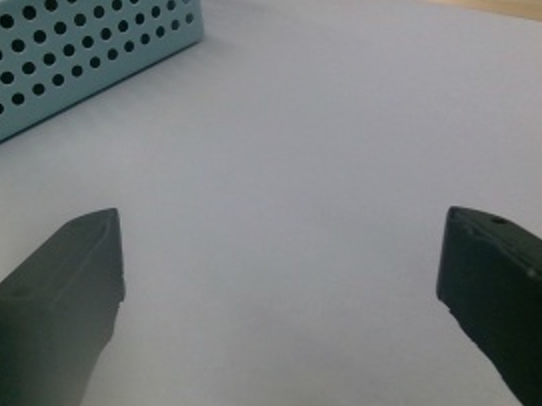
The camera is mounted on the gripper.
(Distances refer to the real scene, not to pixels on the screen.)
<question>How long would a straight line from the spot at pixel column 161, row 301 to the spot at pixel column 301, row 113 be?</question>
<answer>156 mm</answer>
<question>depth of the spot at pixel column 257, row 339</question>
<answer>174 mm</answer>
<question>Work out how far the spot at pixel column 425, row 145 is from the camera's viewpoint.</question>
<answer>253 mm</answer>
<question>So how far away from us is the spot at pixel column 361, row 137 in this picture?</question>
<answer>264 mm</answer>
